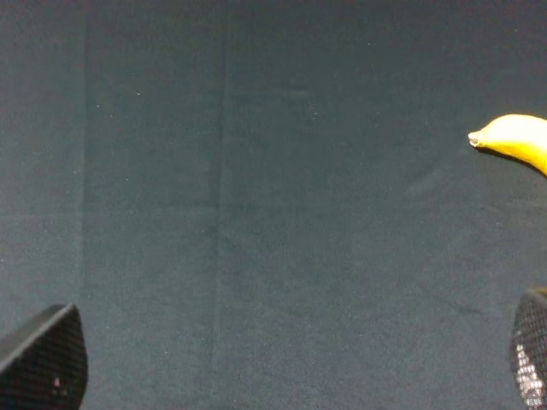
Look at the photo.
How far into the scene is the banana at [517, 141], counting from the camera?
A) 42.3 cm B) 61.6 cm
A
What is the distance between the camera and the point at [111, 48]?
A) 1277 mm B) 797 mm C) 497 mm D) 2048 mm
C
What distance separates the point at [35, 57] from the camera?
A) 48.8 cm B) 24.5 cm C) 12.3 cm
A
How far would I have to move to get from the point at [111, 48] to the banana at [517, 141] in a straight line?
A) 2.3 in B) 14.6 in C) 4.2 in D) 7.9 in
B
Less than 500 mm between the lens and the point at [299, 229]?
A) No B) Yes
B
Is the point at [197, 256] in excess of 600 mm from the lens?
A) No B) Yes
A
